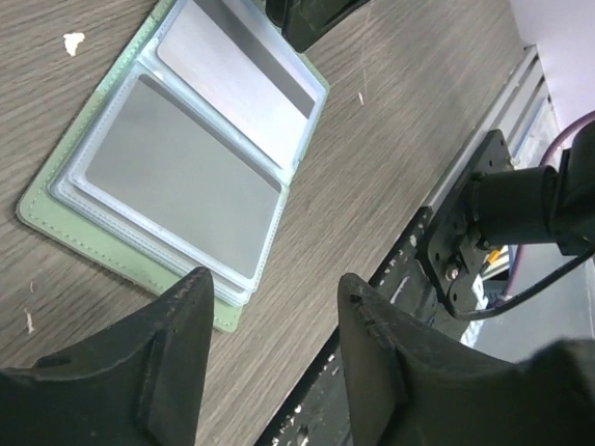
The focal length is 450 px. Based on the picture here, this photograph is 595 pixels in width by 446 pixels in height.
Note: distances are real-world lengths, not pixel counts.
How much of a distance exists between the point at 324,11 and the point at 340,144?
0.10 metres

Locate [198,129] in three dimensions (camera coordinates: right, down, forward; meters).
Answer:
(-0.043, -0.041, 0.193)

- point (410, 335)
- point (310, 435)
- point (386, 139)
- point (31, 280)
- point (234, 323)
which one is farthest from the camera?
point (386, 139)

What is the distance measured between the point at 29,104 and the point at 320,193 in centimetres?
15.5

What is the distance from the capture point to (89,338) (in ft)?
0.28

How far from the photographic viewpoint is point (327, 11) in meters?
0.19

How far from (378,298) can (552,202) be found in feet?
0.90

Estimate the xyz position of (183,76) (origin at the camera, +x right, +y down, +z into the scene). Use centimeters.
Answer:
(-5.0, -6.4, 19.3)

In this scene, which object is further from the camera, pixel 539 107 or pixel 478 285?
pixel 539 107

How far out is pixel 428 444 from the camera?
0.200 ft

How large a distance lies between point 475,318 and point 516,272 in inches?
3.42

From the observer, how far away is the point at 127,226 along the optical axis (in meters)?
0.17

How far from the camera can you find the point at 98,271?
0.17 metres

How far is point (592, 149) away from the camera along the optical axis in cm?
31.0

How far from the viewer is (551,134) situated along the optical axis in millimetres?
585

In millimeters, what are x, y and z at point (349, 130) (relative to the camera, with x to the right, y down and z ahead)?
(33, -59, 288)

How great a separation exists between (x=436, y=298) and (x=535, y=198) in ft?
0.35

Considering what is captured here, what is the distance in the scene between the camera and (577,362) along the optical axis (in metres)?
0.04

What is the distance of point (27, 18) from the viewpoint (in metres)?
0.16

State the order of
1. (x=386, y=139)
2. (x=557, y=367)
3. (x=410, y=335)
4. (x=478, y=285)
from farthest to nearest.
(x=478, y=285)
(x=386, y=139)
(x=410, y=335)
(x=557, y=367)

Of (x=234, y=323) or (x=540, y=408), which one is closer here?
(x=540, y=408)

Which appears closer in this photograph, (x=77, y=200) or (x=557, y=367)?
(x=557, y=367)

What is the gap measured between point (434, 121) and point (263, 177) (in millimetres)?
210
